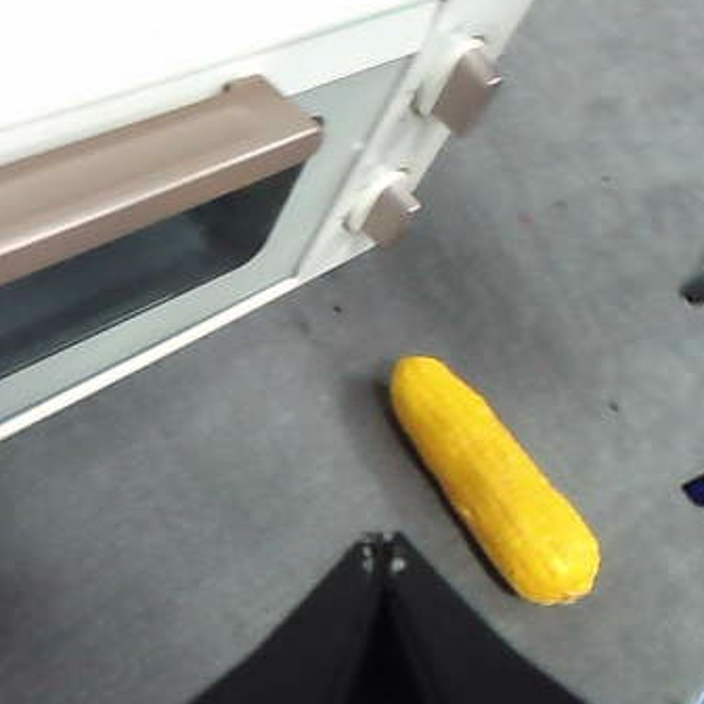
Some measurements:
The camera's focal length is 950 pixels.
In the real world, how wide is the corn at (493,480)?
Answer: About 4.4cm
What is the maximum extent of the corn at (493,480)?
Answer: About 13.8cm
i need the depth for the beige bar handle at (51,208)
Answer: About 21.3cm
